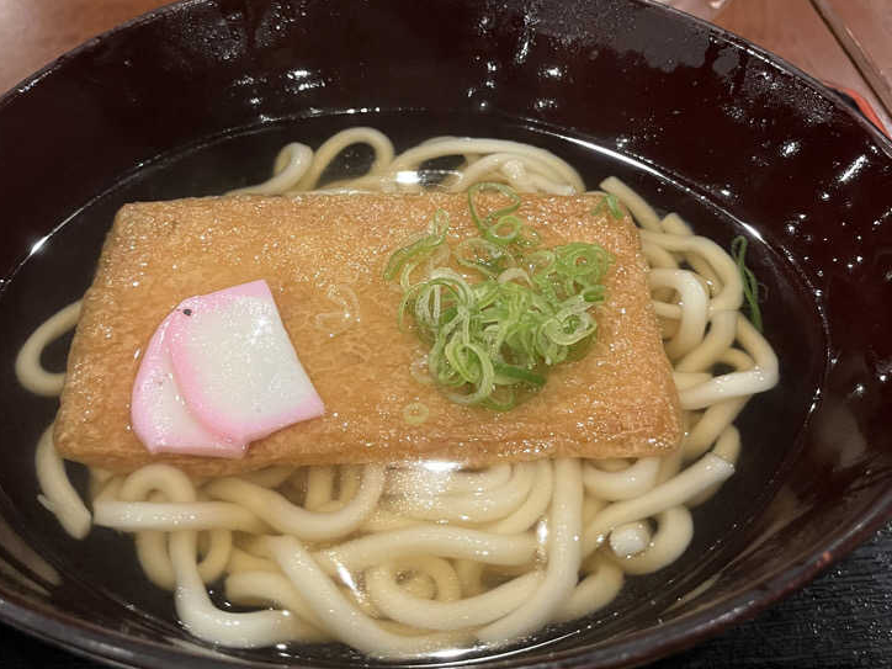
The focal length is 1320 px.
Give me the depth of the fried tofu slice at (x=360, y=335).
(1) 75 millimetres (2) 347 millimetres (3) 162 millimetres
2
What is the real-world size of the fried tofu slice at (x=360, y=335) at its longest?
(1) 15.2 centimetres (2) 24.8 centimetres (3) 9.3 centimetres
1
